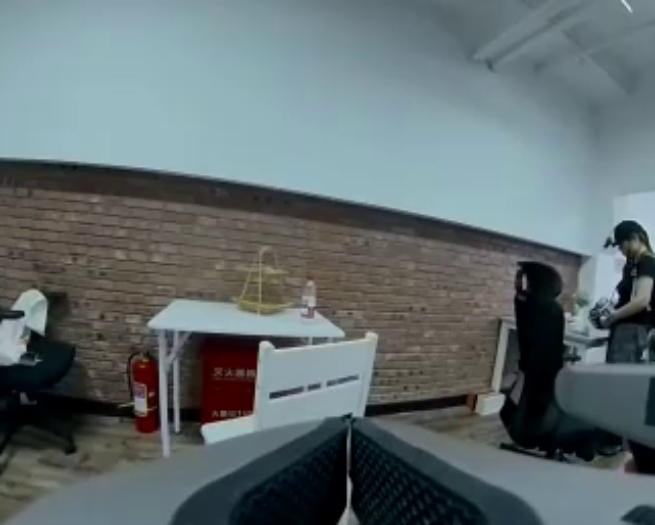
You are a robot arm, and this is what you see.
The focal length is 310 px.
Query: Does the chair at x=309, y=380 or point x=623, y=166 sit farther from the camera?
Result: point x=623, y=166
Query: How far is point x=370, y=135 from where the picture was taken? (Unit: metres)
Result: 1.788 m
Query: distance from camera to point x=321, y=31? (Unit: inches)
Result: 66.0 in
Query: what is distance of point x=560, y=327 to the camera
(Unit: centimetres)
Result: 99.6 cm
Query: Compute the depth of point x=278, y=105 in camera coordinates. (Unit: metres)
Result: 1.637 m
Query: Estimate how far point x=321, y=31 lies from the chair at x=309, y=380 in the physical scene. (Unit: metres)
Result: 1.973 m
